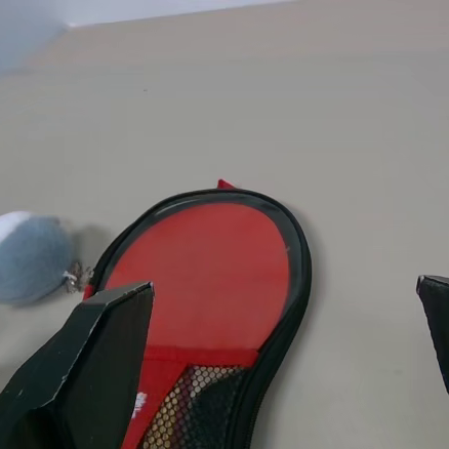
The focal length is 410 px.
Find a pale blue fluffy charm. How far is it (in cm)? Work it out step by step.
Pixel: (19, 255)
Endpoints: (6, 214), (12, 304)
Size in pixels = √((12 - 6)² + (304 - 214)²) = 90 px
Real size ≈ 7.0 cm
Distance = focal length · real size / size in pixels = 410 · 7.0 / 90 = 31.9 cm
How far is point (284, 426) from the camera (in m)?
0.21
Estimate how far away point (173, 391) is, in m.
0.23
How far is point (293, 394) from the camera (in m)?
0.23
